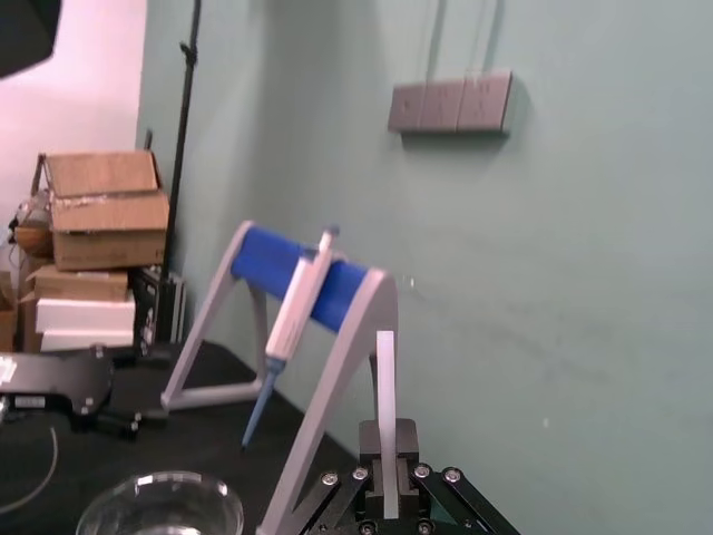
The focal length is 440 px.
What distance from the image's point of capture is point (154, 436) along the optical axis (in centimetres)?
55.0

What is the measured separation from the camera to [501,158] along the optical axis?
2.413ft

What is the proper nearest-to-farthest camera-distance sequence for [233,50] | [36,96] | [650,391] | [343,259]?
[343,259] < [650,391] < [233,50] < [36,96]

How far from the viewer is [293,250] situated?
1.733 ft

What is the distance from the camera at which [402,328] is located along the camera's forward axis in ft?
2.917

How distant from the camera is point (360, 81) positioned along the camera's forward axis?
1013mm

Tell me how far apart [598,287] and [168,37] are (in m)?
2.264

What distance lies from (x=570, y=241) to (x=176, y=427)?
2.012 ft

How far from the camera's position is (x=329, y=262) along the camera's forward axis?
0.450 metres

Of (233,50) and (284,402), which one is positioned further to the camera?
(233,50)

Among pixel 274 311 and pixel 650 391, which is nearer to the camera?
pixel 650 391

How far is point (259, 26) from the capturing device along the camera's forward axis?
1395mm

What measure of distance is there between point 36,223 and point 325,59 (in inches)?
66.96

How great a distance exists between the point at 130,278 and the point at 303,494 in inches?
66.56

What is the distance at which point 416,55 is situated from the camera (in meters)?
0.886

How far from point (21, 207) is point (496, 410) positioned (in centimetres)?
214.2

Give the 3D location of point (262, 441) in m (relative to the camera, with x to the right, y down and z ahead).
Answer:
(-0.130, 0.221, 0.577)

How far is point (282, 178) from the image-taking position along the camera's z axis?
1.256 metres

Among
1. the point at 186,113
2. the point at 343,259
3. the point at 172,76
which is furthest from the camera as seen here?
the point at 172,76

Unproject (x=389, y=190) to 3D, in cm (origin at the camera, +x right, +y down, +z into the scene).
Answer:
(6.0, -18.0, 93.2)

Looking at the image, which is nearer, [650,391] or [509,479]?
[650,391]

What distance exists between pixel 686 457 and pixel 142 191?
1868mm

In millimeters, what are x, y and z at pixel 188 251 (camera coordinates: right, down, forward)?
(-700, -95, 1781)
